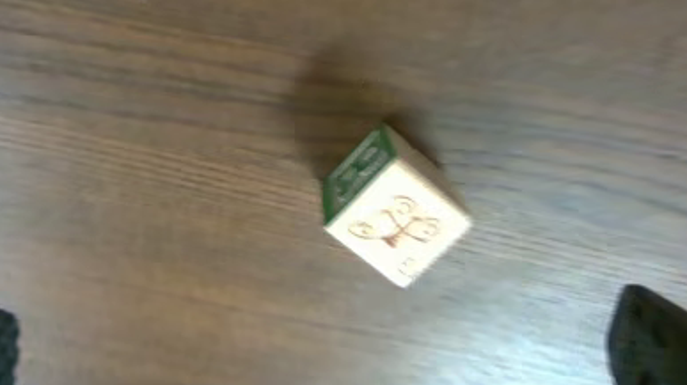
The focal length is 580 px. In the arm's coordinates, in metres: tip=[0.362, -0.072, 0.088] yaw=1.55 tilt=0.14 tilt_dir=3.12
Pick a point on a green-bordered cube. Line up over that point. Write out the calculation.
Green-bordered cube: at (394, 210)
Spot straight below the gripper: (293, 141)
Error right in the image ≈ 0.028 m
Error up in the image ≈ -0.008 m
Image right, in the arm's axes = (cos(yaw), sin(yaw)) = (cos(1.55), sin(1.55)) = (0.021, 1.000)
Image up, in the arm's axes = (-sin(yaw), cos(yaw)) = (-1.000, 0.021)
Move = error right * image right + error up * image up = 0.028 * (0.021, 1.000) + (-0.008) * (-1.000, 0.021) = (0.009, 0.028) m
New position = tip + move = (0.362, -0.072) + (0.009, 0.028) = (0.371, -0.044) m
Distance to move = sqrt(0.009^2 + 0.028^2) = 0.029 m
Already lined up (within 0.02 m)? 0.029 >= 0.02, so no
